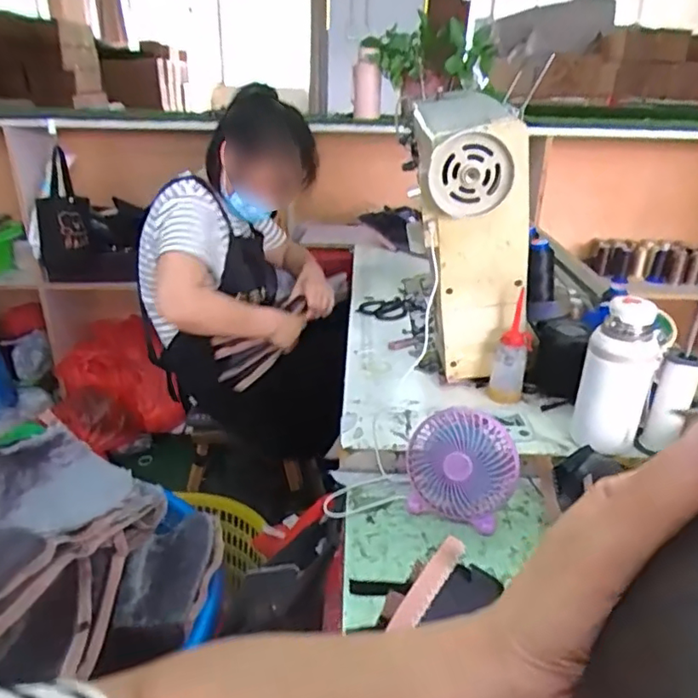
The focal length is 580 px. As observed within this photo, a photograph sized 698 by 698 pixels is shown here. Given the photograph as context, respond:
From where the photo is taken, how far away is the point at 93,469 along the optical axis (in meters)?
0.768

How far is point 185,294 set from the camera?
1.068 meters

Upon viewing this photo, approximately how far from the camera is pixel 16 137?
4.551 feet

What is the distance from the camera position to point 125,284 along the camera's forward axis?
170.0 cm

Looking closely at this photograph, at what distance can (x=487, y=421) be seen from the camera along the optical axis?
2.268ft

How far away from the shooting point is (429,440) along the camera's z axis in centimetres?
71.1

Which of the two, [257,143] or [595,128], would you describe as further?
[595,128]

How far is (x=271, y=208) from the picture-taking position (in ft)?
4.250

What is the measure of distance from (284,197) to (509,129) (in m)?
0.592

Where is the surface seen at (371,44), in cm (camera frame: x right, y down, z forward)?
(6.3, -85.4, 162.2)

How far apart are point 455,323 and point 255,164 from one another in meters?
0.516

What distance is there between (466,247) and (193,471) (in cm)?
90.5

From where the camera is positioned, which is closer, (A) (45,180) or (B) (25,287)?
(A) (45,180)

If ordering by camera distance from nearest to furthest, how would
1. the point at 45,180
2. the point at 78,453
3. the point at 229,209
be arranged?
the point at 78,453 → the point at 229,209 → the point at 45,180

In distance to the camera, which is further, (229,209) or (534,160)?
(534,160)

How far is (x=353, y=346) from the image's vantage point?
3.548 feet

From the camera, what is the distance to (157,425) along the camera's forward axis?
6.153 ft

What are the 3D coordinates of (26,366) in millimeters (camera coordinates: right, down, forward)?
(-1003, 54, 1800)

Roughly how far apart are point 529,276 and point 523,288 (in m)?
0.047

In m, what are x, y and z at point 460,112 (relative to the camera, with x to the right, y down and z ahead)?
(0.211, -0.446, 1.091)

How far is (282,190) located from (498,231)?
55.4 centimetres

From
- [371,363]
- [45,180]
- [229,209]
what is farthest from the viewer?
[45,180]

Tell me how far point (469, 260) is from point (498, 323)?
0.123 metres
